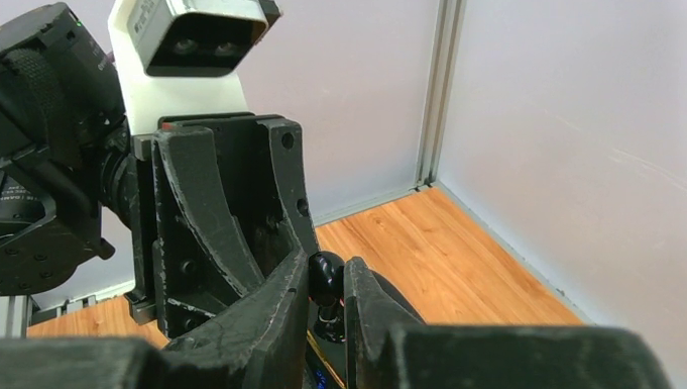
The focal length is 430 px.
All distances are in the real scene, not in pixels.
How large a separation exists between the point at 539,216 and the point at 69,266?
0.621m

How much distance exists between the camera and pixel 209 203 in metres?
0.173

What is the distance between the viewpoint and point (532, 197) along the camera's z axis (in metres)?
0.669

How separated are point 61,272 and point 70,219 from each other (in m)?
0.035

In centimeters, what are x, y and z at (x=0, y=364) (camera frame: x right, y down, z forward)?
(-2.6, 1.3, 3.2)

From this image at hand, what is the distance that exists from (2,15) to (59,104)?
0.375 meters

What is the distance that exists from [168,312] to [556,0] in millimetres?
578

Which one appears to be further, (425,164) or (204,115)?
(425,164)

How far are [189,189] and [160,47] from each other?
0.054 m

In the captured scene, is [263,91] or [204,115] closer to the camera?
[204,115]

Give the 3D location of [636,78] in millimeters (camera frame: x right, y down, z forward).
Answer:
(327, -130, 484)

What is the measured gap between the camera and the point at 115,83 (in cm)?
22.7

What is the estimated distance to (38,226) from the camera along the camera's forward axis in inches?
8.98

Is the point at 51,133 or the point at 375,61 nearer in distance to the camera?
the point at 51,133

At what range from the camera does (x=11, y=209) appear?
0.235 metres

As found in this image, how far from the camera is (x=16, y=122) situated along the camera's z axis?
212 mm

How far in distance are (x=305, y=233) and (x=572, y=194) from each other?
523 mm

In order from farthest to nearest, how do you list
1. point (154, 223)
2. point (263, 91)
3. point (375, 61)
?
point (375, 61)
point (263, 91)
point (154, 223)

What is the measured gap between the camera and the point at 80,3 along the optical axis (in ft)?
1.611

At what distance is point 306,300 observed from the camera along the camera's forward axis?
13.5 centimetres

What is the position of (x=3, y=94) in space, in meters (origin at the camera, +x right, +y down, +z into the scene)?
(-0.159, -0.047, 0.203)

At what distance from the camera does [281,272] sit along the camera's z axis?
124mm

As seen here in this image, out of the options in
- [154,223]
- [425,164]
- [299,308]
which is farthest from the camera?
[425,164]
